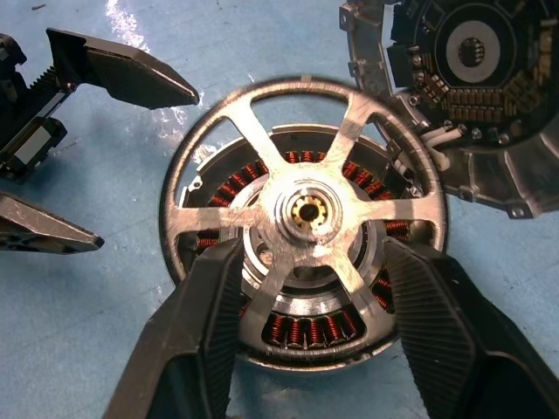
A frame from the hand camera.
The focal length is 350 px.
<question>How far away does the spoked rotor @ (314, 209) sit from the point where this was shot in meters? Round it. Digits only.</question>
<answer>0.10</answer>
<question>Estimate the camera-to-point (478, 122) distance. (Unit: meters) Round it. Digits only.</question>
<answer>0.10</answer>
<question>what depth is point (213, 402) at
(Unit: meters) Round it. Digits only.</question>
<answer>0.06</answer>
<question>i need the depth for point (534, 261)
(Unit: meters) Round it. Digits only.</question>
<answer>0.14</answer>
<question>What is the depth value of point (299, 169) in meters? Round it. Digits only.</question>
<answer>0.10</answer>
